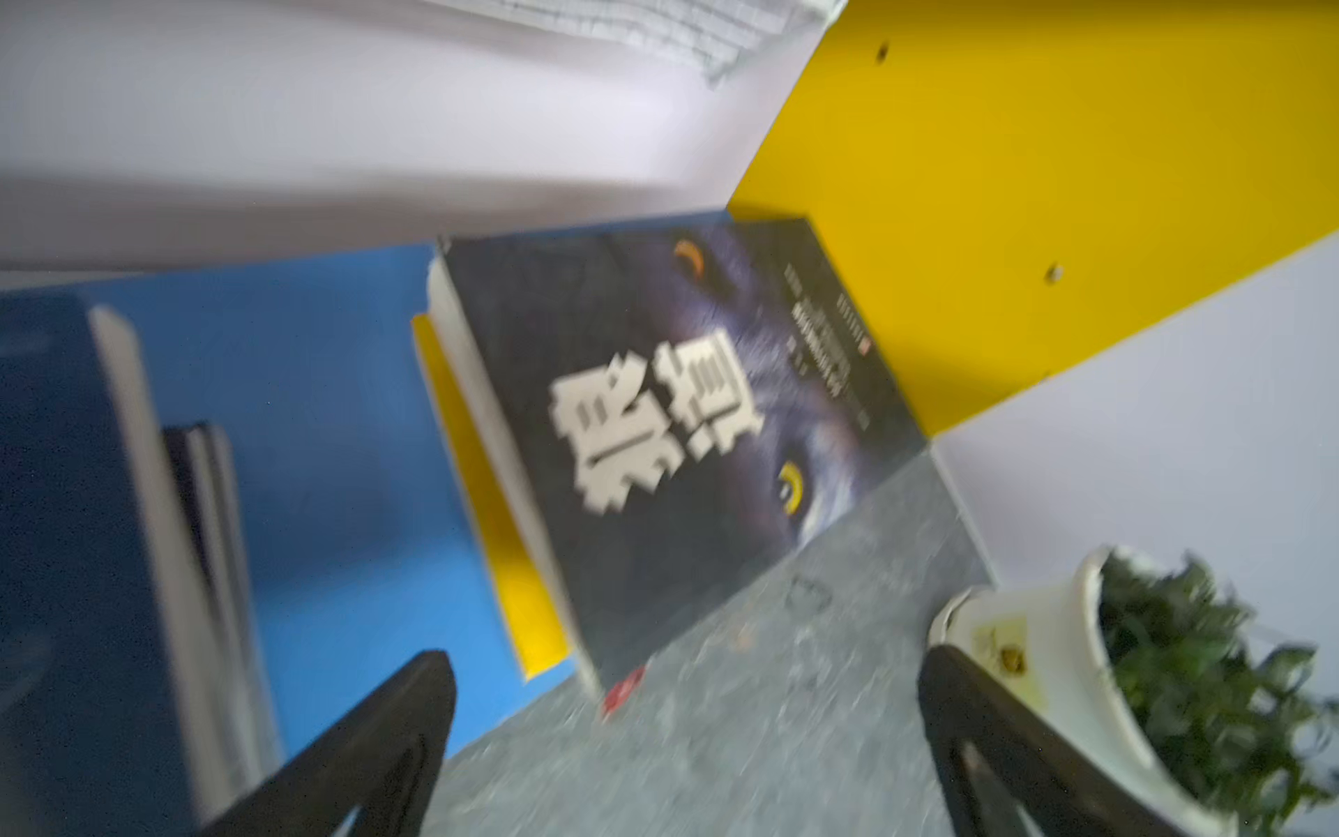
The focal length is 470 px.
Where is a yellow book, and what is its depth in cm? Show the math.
Location: (492, 492)
Edges: (426, 313), (548, 669)
Span in pixels = sqrt((548 - 426)^2 + (669 - 313)^2) = 376 px
Physical span ≈ 14.9 cm
Depth = focal length * physical span / span in pixels = 470 * 14.9 / 376 = 18.6 cm
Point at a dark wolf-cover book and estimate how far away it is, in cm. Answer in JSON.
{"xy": [653, 405], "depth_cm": 18.4}
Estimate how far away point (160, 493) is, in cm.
11.1
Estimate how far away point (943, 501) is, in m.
0.513
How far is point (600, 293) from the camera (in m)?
0.188
